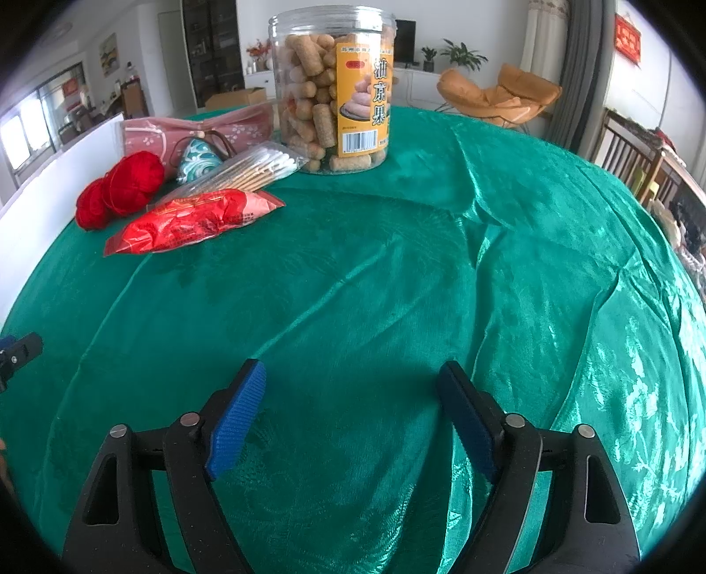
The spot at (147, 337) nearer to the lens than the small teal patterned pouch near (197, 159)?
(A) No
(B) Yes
B
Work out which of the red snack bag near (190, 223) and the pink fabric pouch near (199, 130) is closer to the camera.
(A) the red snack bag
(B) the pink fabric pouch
A
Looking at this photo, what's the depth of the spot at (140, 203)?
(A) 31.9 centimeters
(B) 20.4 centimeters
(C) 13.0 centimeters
B
